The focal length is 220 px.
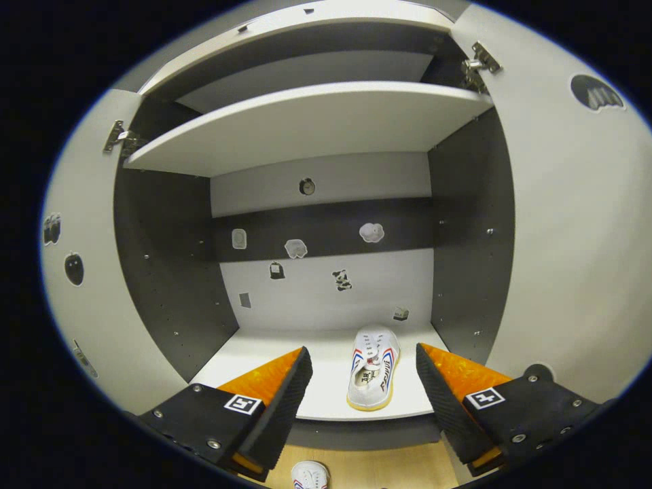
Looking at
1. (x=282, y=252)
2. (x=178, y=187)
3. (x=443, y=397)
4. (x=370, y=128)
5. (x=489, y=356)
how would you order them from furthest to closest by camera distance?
1. (x=282, y=252)
2. (x=178, y=187)
3. (x=370, y=128)
4. (x=489, y=356)
5. (x=443, y=397)

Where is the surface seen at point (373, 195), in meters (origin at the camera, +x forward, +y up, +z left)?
(0.451, 0.122, -0.100)

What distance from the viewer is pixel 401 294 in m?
0.487

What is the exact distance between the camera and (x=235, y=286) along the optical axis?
543 millimetres

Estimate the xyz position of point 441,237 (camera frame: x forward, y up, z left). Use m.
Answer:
(0.386, 0.017, -0.227)

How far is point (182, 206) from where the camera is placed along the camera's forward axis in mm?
392

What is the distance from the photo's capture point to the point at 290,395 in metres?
0.090

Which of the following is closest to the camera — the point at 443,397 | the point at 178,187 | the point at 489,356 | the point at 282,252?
the point at 443,397

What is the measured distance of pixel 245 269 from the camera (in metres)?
0.529

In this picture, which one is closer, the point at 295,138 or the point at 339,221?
the point at 295,138

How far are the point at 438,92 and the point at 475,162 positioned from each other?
0.386ft

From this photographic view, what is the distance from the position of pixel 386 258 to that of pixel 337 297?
160 mm

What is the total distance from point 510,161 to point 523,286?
14.3 cm

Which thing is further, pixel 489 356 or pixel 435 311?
pixel 435 311

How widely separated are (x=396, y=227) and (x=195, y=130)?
43.4 cm

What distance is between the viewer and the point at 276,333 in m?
0.530

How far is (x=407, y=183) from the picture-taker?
1.424ft

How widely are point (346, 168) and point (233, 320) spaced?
54.3cm

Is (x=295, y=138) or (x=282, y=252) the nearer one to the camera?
(x=295, y=138)

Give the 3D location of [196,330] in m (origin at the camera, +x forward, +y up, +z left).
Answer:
(0.381, -0.208, 0.296)

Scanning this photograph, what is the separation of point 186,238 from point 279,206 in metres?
0.232

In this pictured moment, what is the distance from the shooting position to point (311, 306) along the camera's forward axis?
1.728ft

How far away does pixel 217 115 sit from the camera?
17.9 centimetres
